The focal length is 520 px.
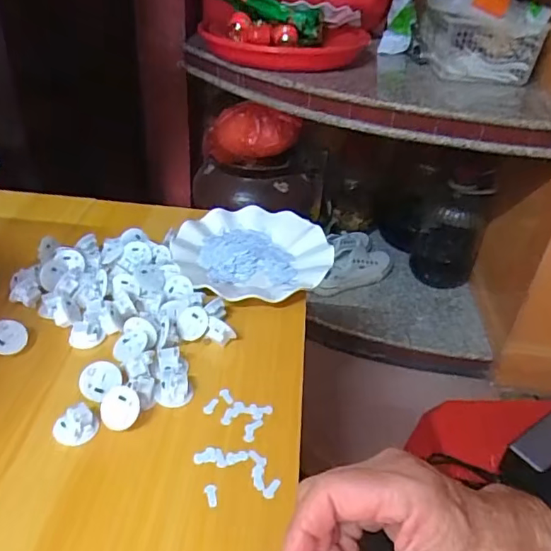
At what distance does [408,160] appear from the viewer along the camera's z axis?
4.244ft

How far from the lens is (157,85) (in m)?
1.175

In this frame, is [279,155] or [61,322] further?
[279,155]

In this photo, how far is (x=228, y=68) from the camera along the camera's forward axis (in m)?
1.048

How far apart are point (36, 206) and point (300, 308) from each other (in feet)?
1.268

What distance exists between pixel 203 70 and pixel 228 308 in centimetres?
75.8

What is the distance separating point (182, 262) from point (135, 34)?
0.674 meters

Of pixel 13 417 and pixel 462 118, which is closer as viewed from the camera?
pixel 13 417

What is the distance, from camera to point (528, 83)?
3.199 feet

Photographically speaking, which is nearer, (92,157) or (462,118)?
(462,118)

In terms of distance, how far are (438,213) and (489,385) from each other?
0.419 meters

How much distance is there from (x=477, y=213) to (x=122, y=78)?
2.873 feet

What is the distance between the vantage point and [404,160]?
1.307m

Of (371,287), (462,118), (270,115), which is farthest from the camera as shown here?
(371,287)

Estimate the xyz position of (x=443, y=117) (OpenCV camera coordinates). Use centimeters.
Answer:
(28.1, -26.6, 86.0)

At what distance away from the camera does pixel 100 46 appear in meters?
1.057

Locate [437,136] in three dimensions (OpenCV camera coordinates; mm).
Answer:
(277, -237, 877)

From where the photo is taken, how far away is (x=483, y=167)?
1248 mm

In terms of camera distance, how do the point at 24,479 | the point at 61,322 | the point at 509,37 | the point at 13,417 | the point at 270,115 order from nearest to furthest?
the point at 24,479, the point at 13,417, the point at 61,322, the point at 509,37, the point at 270,115

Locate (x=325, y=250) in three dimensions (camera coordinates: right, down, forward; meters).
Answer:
(0.060, -0.030, 0.613)

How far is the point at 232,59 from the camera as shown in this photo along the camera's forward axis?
1018 millimetres

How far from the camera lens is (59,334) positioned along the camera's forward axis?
49.9 centimetres

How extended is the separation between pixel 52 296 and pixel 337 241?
3.102 ft
